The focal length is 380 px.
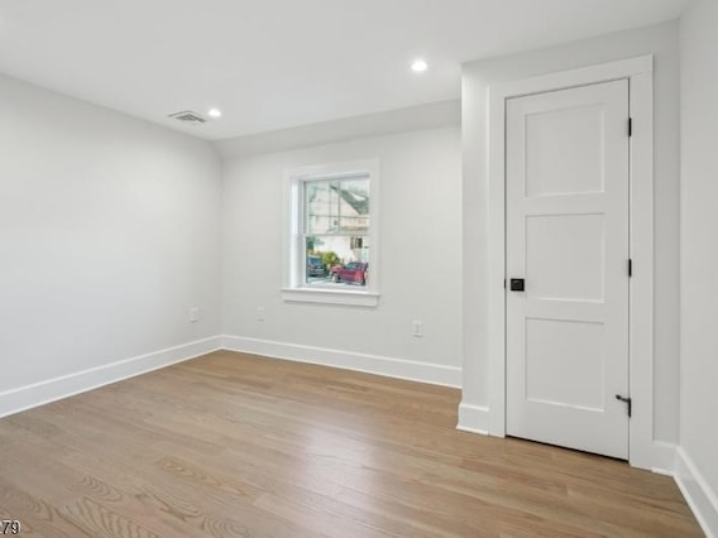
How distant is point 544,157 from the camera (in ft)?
7.75

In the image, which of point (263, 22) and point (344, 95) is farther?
point (344, 95)

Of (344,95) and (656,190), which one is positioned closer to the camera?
(656,190)

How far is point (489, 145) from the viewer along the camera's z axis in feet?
8.11

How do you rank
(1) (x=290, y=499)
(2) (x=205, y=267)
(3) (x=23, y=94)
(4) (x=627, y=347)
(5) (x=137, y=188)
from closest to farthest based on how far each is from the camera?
(1) (x=290, y=499), (4) (x=627, y=347), (3) (x=23, y=94), (5) (x=137, y=188), (2) (x=205, y=267)

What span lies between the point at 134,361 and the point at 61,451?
57.5 inches

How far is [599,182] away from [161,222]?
383cm

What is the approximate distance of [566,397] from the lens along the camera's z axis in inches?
91.7

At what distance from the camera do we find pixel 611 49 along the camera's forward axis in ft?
7.25

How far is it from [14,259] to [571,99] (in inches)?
157

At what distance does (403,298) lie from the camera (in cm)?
365

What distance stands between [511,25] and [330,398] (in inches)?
112

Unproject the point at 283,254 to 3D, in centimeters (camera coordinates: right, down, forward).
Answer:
(-84, -16, 428)

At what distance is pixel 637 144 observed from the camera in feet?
7.02

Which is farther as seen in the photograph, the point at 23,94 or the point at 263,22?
the point at 23,94

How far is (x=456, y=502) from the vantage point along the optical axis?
72.0 inches

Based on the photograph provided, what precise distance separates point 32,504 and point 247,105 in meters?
3.03

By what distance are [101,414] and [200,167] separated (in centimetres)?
272

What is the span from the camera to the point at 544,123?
2.36 m

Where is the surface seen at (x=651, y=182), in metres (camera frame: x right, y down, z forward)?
(1.61, -0.48, 2.11)

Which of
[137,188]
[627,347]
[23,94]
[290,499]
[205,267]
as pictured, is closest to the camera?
[290,499]

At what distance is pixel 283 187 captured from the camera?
4.25m

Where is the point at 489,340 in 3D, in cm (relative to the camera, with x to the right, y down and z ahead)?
(86, 47, 251)
